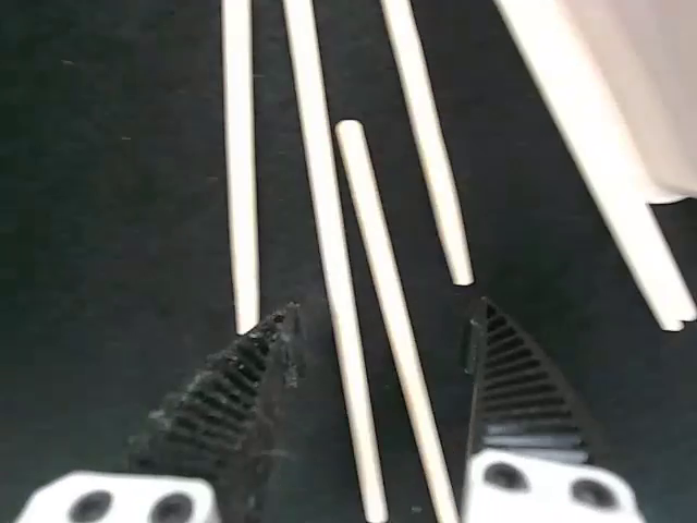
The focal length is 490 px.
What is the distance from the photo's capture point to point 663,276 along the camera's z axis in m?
0.174

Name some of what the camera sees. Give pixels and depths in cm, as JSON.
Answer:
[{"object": "basket", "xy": [643, 88], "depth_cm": 13.5}]

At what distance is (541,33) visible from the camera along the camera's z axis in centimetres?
14.5

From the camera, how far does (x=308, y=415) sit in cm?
16.2

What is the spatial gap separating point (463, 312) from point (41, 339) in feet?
0.418

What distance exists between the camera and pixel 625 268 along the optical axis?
6.73 inches

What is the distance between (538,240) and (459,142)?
1.69 inches

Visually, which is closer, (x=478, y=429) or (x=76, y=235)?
(x=478, y=429)

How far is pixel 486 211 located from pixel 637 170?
2.04 inches

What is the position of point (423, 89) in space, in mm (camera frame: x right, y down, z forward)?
(23, -48, 144)

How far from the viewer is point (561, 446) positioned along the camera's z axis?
0.271ft

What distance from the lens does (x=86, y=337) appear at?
14.3 centimetres

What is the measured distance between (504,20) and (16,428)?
0.186 metres

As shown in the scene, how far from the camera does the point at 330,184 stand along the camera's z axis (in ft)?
0.478

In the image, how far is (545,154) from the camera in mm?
156

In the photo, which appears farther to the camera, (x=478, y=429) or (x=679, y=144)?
(x=679, y=144)

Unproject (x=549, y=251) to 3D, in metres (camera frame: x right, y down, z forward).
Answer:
(0.068, -0.001, 0.164)
